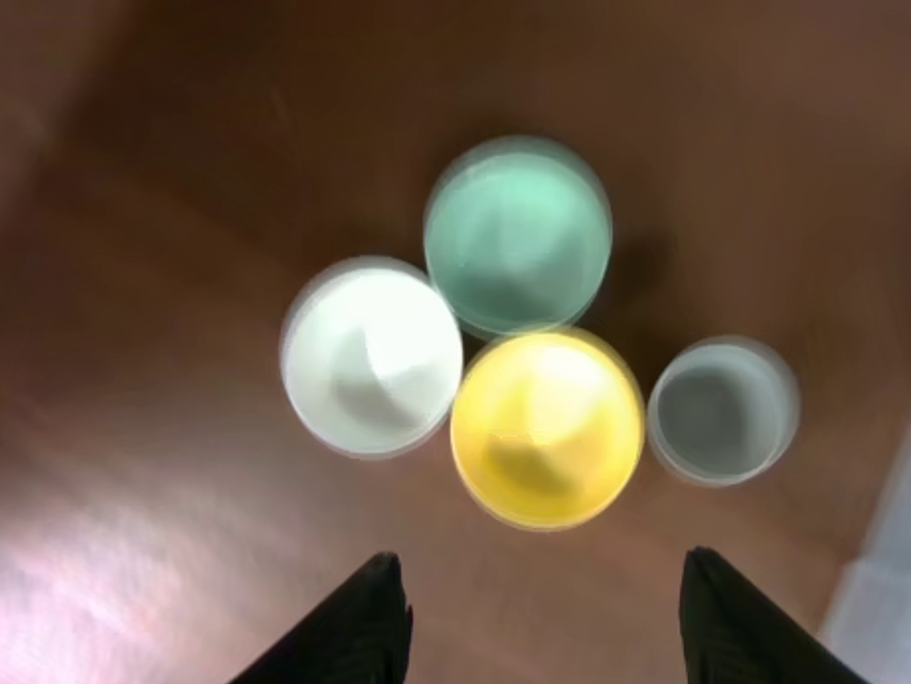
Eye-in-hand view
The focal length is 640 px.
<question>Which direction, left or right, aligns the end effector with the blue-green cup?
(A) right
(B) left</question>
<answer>B</answer>
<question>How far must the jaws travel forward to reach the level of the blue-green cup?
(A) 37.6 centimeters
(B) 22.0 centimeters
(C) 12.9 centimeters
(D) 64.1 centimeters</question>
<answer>A</answer>
